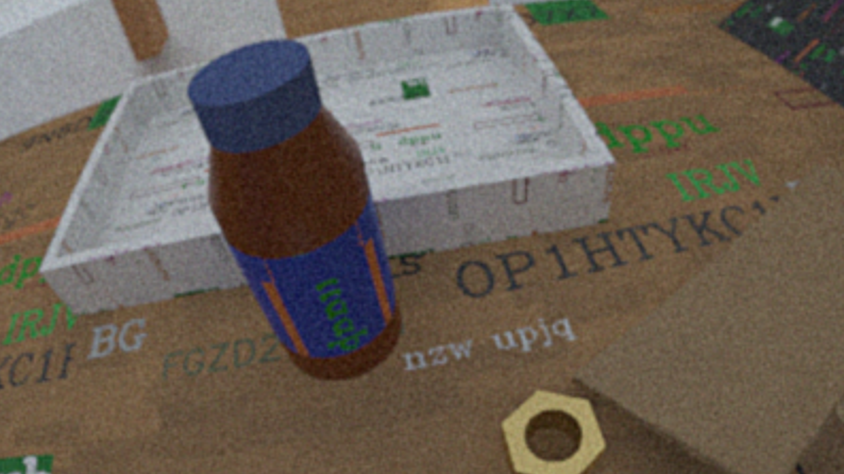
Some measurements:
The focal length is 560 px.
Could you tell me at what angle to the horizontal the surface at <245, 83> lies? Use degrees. 0
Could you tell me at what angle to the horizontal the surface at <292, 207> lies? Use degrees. 67
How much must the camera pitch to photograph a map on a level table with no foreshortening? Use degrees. 45
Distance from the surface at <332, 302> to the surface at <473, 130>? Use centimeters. 13.4
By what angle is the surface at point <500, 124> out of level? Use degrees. 0
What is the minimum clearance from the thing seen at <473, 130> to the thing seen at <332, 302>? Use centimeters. 0.7
